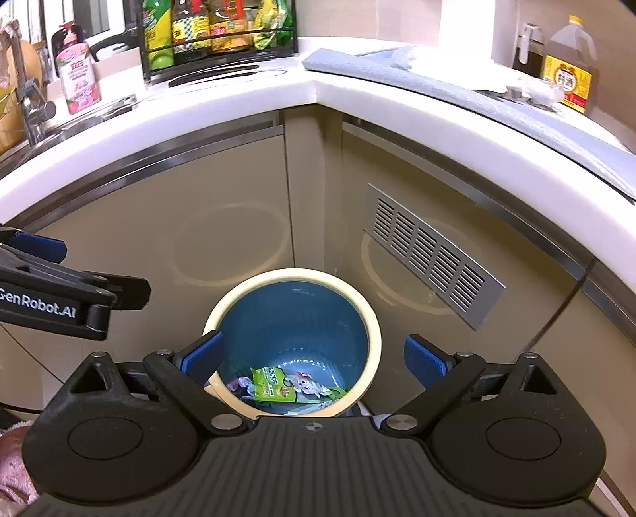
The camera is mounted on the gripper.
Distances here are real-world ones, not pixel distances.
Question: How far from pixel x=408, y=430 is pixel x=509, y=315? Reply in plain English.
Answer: Approximately 284 mm.

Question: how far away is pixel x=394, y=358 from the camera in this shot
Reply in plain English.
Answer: I'd say 509 mm.

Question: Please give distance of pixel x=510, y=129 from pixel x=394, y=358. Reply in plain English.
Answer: Just about 418 mm.

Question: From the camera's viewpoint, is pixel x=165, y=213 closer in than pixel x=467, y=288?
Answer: no

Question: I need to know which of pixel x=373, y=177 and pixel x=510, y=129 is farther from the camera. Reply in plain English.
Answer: My answer is pixel x=373, y=177.

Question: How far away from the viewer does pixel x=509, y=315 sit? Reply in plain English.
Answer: It's about 266 mm away.

